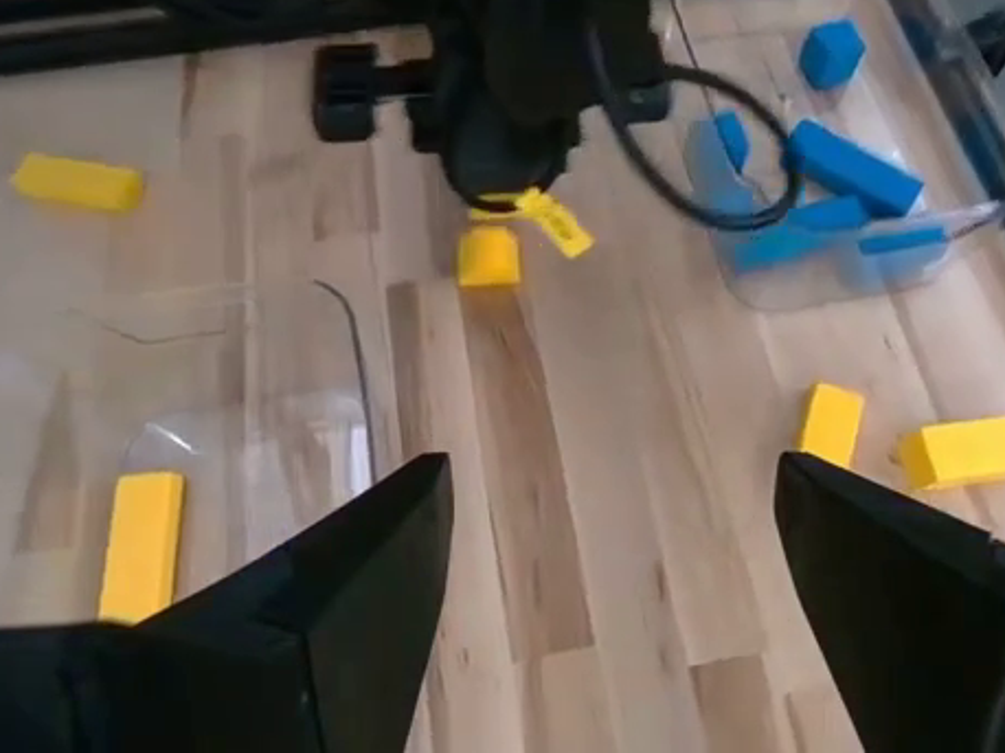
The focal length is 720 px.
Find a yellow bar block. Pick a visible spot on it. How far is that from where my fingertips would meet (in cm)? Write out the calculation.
Where the fingertips would meet: at (626, 482), depth ≈ 10.9 cm
Yellow bar block: at (82, 183), depth ≈ 45.8 cm
Forward = object depth − fingertip depth = 45.8 − 10.9 = 34.9 cm
Right of the fingertips ≈ -31.9 cm
Down from the fingertips ≈ -13.4 cm
Distance = √(forward² + right² + down²) = √(34.9² + (-31.9)² + (-13.4)²) = 49.1 cm
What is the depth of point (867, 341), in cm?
43.6
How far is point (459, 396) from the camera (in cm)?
41.9
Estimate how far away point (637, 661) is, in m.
0.36
